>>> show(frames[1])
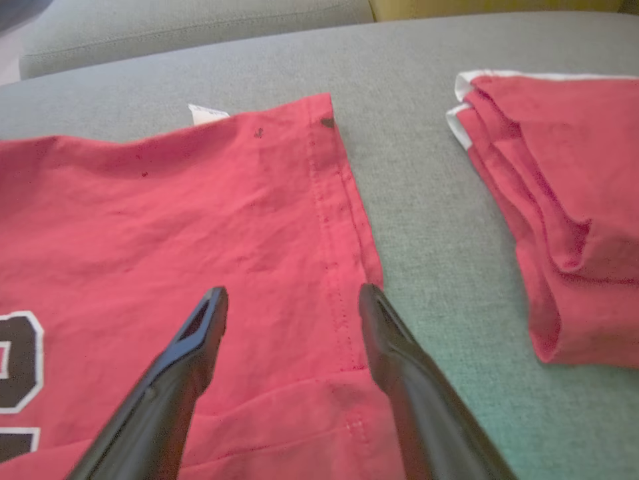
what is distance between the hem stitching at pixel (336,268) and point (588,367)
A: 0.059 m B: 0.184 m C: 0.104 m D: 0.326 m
C
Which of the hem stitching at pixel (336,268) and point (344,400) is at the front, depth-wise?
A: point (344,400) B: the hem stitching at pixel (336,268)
A
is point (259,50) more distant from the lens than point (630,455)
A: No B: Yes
B
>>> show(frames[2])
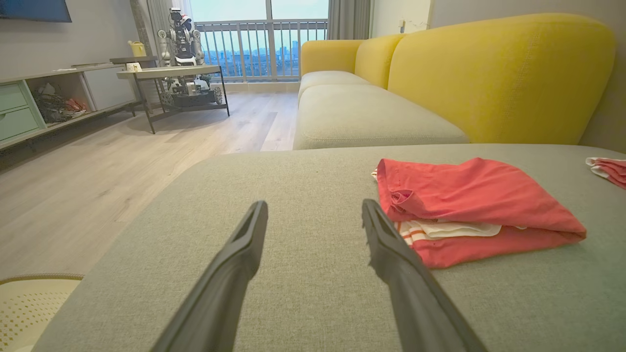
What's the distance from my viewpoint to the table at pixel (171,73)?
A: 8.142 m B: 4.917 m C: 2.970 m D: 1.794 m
D
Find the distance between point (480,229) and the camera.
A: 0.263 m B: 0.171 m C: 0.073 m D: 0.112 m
A
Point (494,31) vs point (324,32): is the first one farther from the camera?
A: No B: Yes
A
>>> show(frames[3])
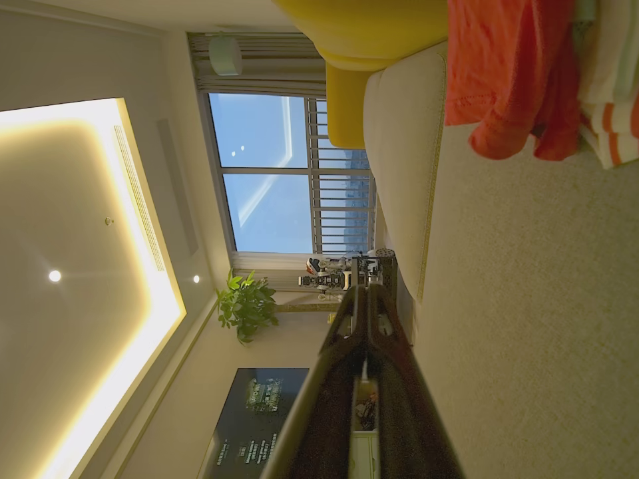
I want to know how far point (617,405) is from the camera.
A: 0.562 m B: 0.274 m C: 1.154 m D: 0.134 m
D
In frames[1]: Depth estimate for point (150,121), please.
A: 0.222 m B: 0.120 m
A
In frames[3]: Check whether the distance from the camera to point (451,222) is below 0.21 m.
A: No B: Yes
A
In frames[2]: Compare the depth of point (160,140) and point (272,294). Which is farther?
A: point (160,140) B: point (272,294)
A
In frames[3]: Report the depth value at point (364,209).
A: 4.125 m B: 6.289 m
A
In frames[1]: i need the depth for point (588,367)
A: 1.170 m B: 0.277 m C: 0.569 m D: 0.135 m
D
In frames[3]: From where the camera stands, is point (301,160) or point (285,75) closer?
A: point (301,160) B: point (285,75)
B
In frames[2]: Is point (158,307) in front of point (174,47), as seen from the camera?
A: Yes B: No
A
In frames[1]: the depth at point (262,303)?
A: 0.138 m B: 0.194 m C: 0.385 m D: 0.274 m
A
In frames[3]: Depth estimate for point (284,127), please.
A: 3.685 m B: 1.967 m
A
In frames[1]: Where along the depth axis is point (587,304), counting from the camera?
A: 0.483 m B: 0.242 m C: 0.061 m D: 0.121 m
D
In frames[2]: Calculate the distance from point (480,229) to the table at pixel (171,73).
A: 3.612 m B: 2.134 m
B
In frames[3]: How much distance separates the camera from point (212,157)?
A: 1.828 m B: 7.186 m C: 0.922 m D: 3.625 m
D
